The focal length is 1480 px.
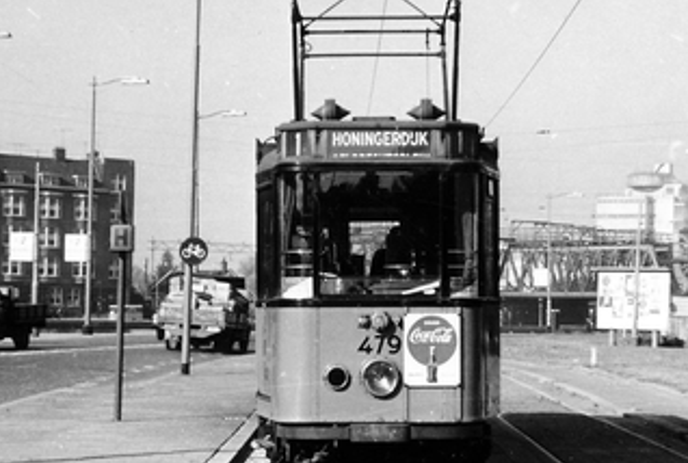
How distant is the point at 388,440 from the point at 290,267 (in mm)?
1626

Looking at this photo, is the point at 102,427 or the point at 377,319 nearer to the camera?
the point at 377,319

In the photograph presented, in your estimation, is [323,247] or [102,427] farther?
[102,427]

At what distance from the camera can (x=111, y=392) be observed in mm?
24234

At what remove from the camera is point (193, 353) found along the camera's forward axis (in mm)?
48799

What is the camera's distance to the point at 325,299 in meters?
12.2

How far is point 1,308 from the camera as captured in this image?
4763cm

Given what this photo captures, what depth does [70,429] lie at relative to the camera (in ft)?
55.8

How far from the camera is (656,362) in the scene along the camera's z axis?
157 feet

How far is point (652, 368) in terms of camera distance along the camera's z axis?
42.4m

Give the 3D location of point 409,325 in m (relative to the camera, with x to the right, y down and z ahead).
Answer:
(0.54, 0.77, 12.20)

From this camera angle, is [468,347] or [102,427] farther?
[102,427]

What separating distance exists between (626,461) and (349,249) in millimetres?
5468

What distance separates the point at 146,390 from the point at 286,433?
13.5 meters

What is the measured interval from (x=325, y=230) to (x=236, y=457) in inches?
140

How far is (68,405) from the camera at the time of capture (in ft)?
68.6

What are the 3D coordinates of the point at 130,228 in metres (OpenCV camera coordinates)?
(-2.84, -0.04, 19.66)

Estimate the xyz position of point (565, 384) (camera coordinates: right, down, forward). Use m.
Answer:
(4.68, 3.23, 31.69)

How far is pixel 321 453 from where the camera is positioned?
12.5 m

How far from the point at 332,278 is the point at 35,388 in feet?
50.3

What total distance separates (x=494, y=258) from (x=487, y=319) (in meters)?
0.52
